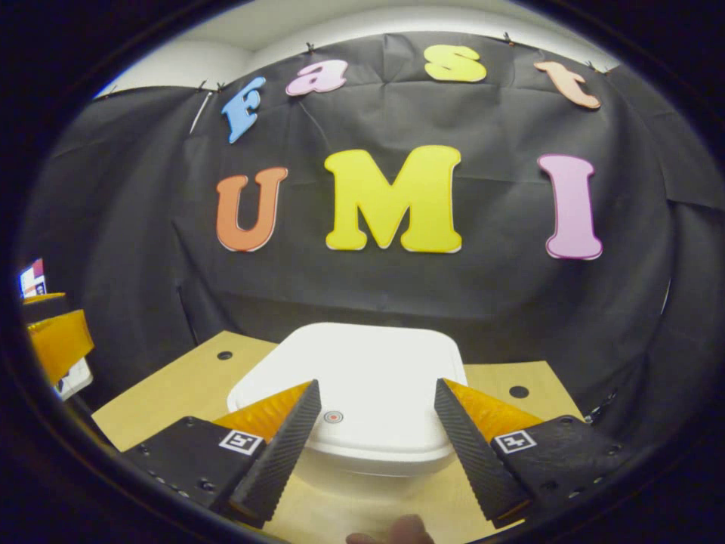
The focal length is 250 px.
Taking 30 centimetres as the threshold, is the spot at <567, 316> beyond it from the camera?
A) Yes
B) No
A
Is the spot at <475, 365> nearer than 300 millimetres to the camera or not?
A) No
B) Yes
A
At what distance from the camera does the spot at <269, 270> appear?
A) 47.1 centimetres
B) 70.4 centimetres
B
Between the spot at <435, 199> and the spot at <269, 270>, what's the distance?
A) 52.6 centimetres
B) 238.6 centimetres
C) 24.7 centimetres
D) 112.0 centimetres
A
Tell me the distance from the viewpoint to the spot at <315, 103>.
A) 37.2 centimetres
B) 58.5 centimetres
B
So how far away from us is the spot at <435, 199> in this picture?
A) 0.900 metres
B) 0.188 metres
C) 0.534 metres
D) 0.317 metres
C
